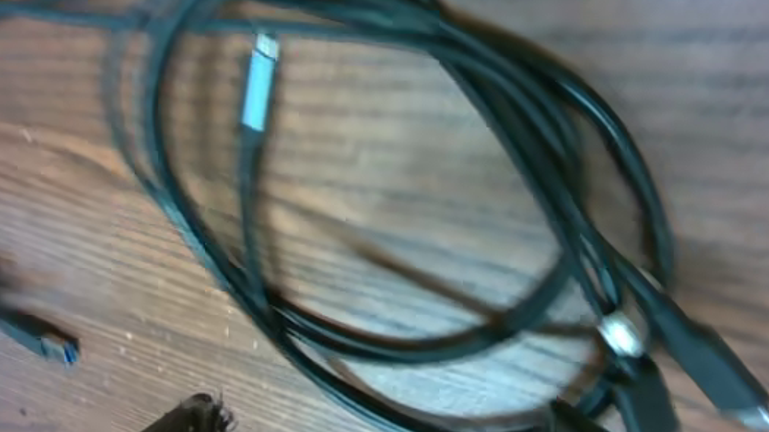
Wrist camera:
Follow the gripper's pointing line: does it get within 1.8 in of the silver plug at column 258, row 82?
no
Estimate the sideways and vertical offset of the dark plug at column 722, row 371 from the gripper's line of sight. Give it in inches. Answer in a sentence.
Centering the claw on the dark plug at column 722, row 371 means moving it 3.0 in right and 0.1 in up.
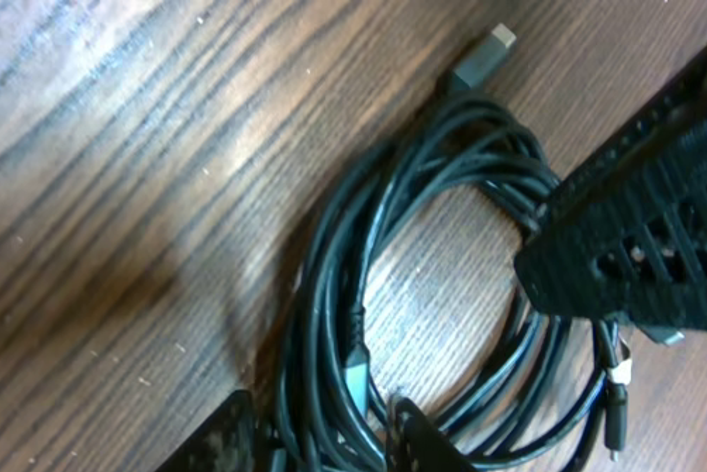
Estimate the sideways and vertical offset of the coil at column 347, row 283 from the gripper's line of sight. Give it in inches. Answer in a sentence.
Centering the claw on the coil at column 347, row 283 means moving it 0.3 in right and 0.3 in up.
